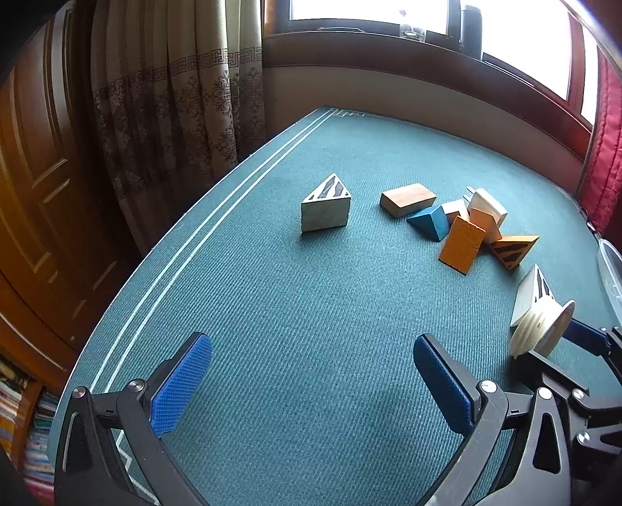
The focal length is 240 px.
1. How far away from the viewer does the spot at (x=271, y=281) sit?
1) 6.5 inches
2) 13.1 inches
1) 6.5 inches
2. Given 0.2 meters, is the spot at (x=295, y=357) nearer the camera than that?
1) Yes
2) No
1) Yes
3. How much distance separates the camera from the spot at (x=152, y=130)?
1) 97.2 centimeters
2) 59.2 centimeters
2) 59.2 centimeters
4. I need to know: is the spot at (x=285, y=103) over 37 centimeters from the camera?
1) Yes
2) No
1) Yes
